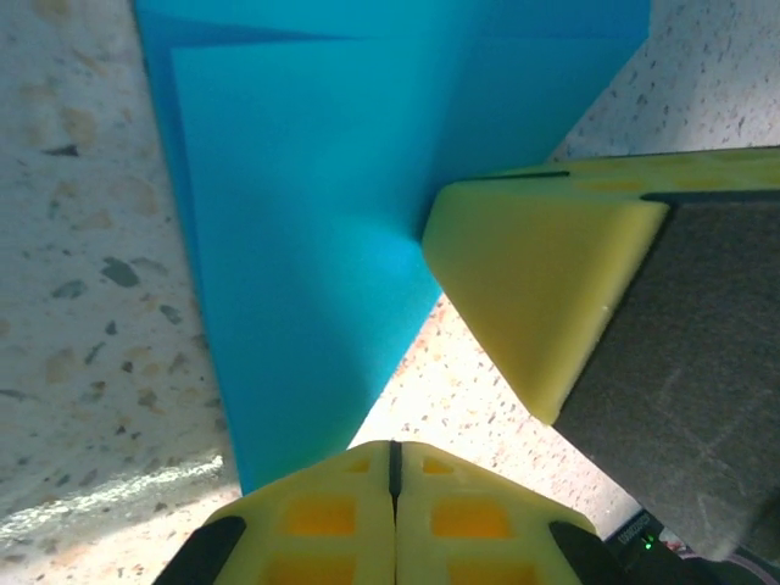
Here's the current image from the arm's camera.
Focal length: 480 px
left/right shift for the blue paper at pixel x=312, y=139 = Left: 1.2 centimetres
